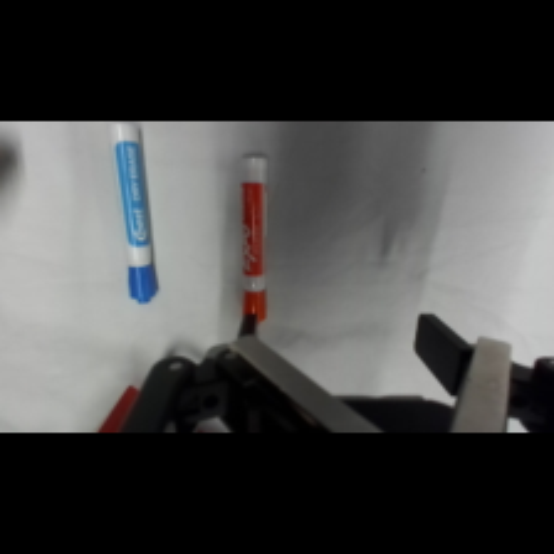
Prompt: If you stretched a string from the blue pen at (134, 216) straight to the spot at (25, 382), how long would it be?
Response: 17 cm.

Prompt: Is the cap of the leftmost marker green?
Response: No, the cap of the leftmost marker is blue.

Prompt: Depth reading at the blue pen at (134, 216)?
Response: 21 cm.

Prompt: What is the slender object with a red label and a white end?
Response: It is a red Expo marker.

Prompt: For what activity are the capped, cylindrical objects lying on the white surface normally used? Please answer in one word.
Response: Writing

